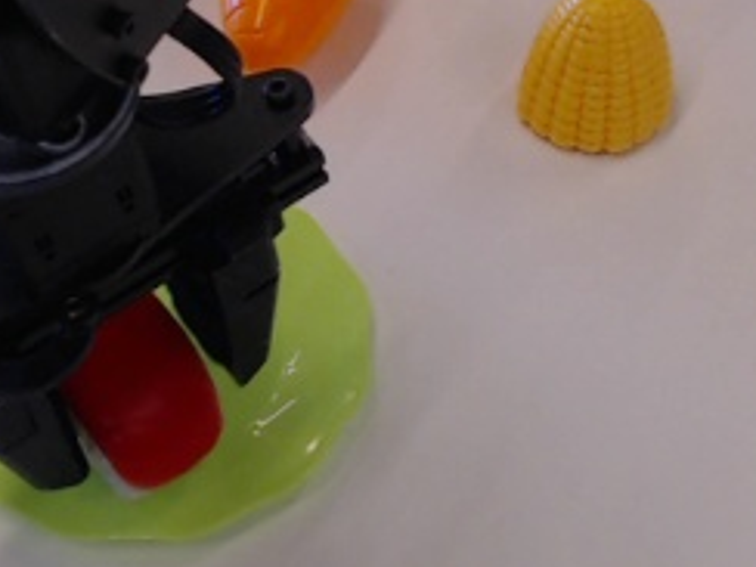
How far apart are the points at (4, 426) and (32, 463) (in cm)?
2.0
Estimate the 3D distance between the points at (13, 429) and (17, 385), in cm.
1.2
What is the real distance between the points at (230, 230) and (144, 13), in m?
0.079
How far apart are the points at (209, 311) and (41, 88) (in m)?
0.112
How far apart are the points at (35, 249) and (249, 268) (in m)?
0.054
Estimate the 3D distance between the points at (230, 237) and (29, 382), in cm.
4.6
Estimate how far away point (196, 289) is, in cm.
38.4
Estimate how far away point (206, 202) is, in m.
0.355
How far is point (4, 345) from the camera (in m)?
0.350
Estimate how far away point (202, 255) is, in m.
0.359
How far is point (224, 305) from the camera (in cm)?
36.7
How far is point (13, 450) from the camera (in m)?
0.358
